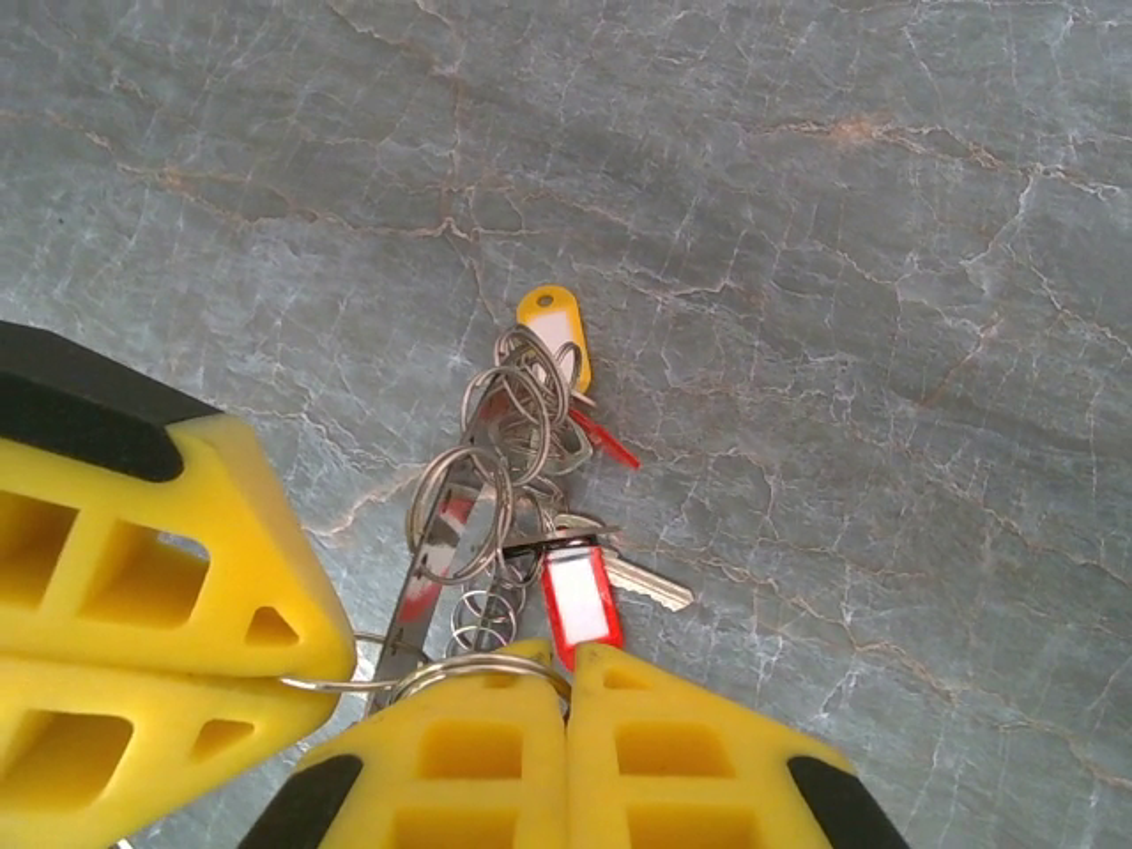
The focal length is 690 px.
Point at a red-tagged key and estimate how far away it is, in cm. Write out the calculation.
Pixel: (575, 582)
Endpoints: (548, 613), (612, 598)
Span in pixels = √((612 - 548)² + (613 - 598)²) = 66 px
Physical span ≈ 2.1 cm
Distance from the camera = focal length × physical span / span in pixels = 690 × 2.1 / 66 = 22.0 cm
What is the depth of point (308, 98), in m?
0.28
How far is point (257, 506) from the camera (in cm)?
7.8
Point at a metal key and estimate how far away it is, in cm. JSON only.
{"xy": [634, 579], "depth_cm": 23.0}
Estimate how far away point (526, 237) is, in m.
0.26
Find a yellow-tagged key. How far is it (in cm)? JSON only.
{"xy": [549, 310], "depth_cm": 24.7}
